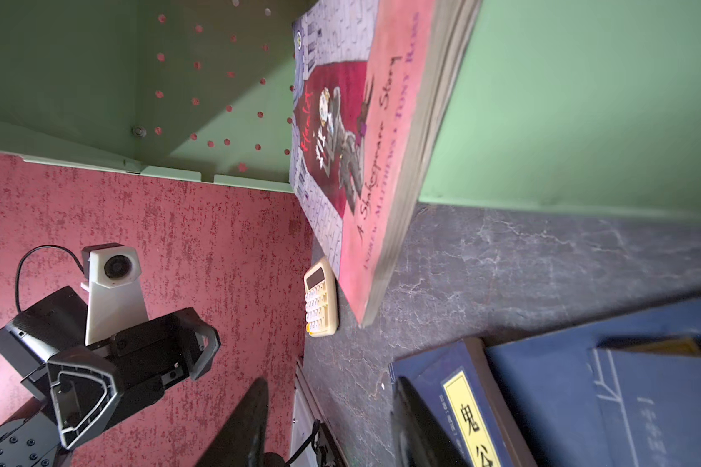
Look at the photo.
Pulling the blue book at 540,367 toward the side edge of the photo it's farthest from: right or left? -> left
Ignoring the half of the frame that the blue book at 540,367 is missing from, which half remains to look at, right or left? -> right
